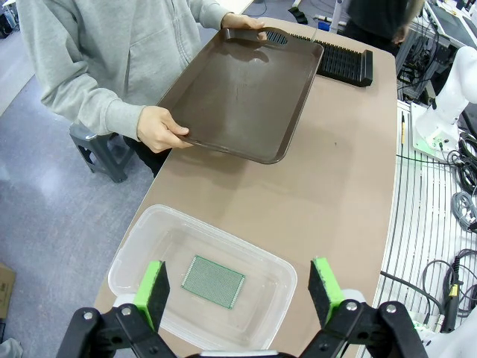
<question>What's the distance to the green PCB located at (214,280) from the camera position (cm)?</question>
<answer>54.5 centimetres</answer>
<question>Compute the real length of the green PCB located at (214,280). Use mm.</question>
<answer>118 millimetres</answer>
